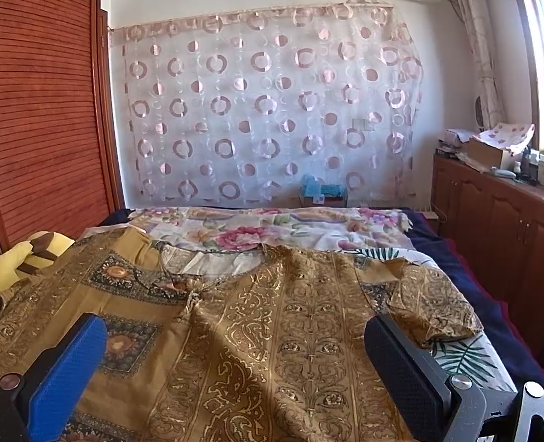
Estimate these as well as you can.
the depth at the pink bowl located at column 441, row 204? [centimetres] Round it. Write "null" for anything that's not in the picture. null
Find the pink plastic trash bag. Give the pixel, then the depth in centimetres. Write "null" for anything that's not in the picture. null
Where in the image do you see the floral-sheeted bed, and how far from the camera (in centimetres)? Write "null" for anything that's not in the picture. column 471, row 362, 26 cm
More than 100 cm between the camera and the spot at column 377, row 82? Yes
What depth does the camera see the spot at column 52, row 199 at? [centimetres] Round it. 96 cm
